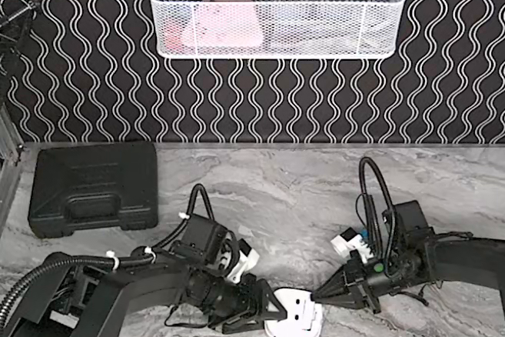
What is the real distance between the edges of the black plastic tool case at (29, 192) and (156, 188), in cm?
23.8
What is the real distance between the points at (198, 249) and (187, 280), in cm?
8.4
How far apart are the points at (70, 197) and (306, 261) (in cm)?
45.0
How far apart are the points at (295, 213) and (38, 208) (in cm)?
48.1
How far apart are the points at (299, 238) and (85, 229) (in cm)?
40.2
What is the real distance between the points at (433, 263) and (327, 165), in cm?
47.0
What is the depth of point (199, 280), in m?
0.790
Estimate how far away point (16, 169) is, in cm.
122.5
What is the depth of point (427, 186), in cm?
116.2
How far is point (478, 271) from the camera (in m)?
0.684
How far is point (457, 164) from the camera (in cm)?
120.3
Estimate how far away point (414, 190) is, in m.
1.167
